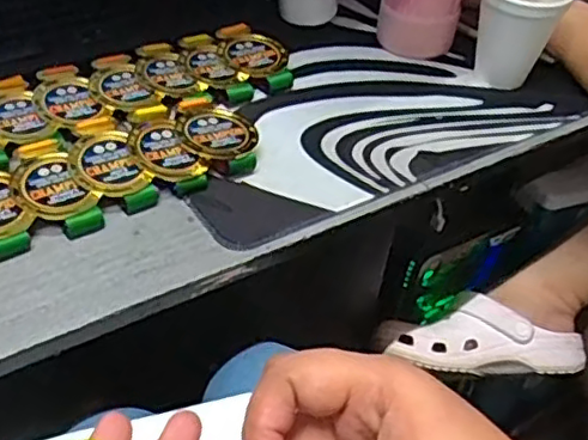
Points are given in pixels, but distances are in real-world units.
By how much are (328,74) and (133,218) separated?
263mm

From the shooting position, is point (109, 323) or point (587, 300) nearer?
point (109, 323)

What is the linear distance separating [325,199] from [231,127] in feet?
0.32

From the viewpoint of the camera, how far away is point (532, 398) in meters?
1.10

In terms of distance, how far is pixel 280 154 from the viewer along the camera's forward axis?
0.59 metres

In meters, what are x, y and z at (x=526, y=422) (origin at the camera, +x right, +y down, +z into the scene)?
(0.358, 0.314, 1.131)

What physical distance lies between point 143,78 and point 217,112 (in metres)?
0.08

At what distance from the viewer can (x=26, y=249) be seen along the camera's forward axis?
487 millimetres

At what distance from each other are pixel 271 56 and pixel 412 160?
16.9 centimetres

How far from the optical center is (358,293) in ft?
2.59

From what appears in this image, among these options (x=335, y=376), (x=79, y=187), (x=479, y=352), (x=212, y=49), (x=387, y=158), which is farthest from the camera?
(x=479, y=352)

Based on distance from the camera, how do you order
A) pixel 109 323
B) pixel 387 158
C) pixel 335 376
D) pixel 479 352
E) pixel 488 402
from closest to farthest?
pixel 335 376, pixel 109 323, pixel 387 158, pixel 479 352, pixel 488 402

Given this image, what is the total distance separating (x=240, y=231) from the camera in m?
0.52

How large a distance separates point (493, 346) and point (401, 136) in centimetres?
28.7

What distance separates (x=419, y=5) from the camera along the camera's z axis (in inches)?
31.13

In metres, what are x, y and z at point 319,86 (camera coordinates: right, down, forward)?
(0.023, -0.124, 0.668)

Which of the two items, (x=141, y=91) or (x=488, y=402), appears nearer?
(x=141, y=91)

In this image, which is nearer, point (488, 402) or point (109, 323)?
point (109, 323)

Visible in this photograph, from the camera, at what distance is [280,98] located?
0.65 metres

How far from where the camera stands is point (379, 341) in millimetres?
764

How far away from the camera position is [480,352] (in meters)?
0.77

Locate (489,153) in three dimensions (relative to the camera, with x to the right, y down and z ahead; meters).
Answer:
(0.162, -0.055, 0.611)

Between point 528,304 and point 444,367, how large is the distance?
0.427 feet
